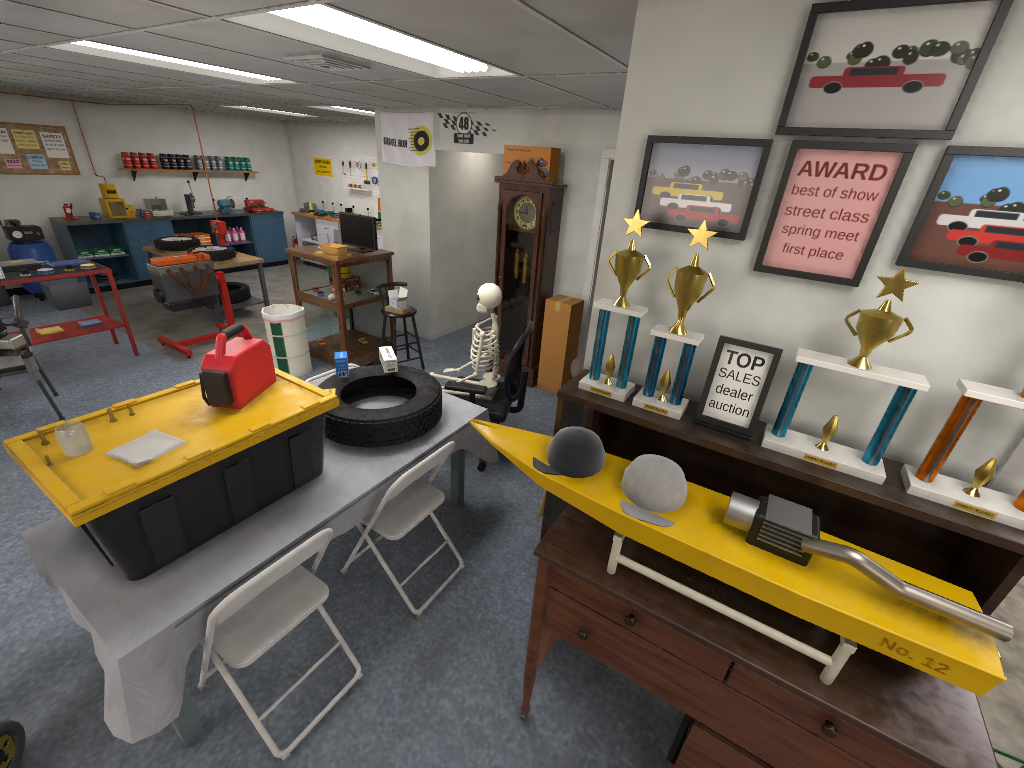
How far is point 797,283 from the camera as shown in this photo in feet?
3.708

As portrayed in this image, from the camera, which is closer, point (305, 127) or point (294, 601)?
point (294, 601)

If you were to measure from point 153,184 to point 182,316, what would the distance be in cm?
270.9

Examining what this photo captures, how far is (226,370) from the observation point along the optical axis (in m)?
1.581

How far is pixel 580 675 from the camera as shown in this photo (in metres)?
1.897

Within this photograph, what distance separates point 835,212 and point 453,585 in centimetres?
215.3

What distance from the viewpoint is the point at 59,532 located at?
1542mm

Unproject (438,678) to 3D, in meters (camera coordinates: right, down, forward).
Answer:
(-0.307, 1.229, 1.849)

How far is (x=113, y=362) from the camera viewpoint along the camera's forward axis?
4.209 m

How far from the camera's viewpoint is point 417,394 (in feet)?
7.420

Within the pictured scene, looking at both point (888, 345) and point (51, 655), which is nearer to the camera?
point (888, 345)

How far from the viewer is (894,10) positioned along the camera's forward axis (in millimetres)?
879

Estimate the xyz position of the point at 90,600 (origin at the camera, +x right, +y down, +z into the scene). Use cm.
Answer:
(-126.1, 64.8, 132.6)

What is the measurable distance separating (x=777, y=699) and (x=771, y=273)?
104.8cm

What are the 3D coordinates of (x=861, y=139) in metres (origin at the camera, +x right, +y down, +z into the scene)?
(0.769, -0.538, 0.975)

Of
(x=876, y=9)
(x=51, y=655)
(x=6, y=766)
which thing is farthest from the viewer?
(x=51, y=655)

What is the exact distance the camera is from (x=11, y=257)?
17.399ft

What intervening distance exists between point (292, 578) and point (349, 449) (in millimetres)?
578

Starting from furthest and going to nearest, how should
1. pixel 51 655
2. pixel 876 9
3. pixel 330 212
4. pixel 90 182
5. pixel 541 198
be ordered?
pixel 330 212, pixel 90 182, pixel 541 198, pixel 51 655, pixel 876 9

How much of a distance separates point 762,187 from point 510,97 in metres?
2.590

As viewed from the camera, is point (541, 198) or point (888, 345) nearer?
point (888, 345)

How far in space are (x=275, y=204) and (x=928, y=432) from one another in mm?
9457

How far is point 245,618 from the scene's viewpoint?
1574 mm
